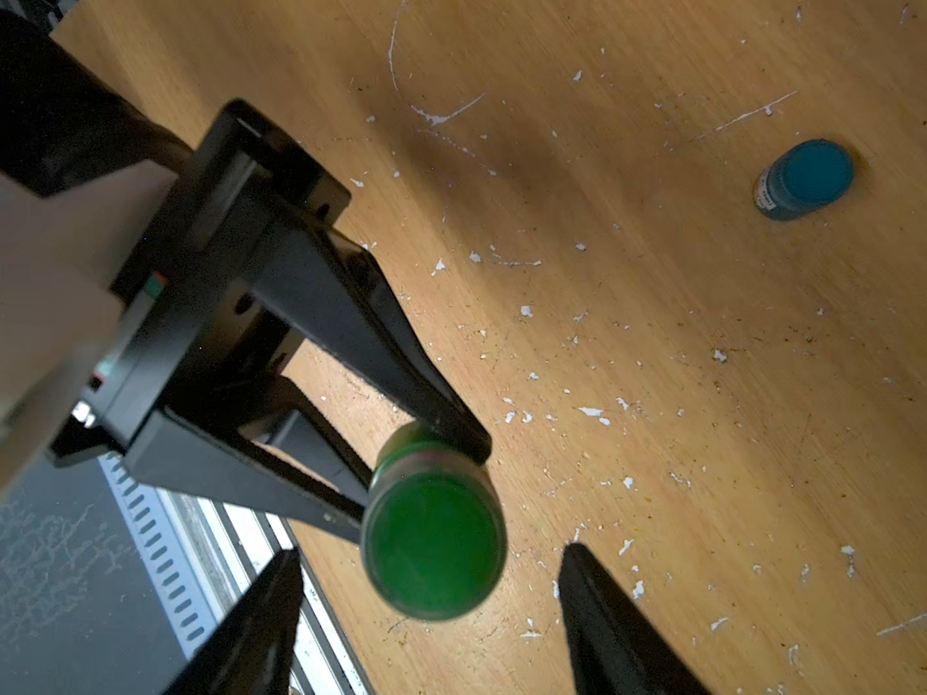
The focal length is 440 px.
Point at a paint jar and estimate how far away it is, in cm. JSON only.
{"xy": [805, 180], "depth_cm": 23.1}
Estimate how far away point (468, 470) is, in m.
0.10
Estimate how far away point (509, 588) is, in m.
0.30
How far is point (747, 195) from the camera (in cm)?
26.8
